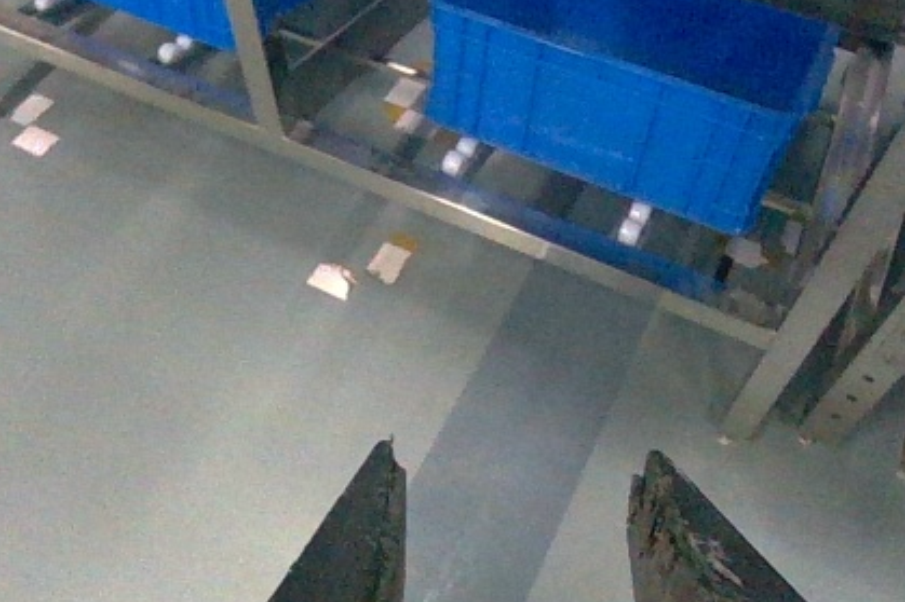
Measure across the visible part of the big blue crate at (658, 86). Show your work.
True span ≈ 40.8 cm
Edge pixels: (433, 6), (791, 134)
Span in the image = √((791 − 433)² + (134 − 6)²) = 380 px
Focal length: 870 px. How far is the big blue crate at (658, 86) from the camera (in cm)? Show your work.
Distance = focal length × true span ÷ span in the image = 870 × 40.8 ÷ 380 = 93.4 cm
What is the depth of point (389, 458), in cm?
9.9
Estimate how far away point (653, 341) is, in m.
1.189
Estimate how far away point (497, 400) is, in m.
1.141
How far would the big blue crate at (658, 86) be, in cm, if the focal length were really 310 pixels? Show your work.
Distance = focal length × true span ÷ span in the image = 310 × 40.8 ÷ 380 = 33.3 cm
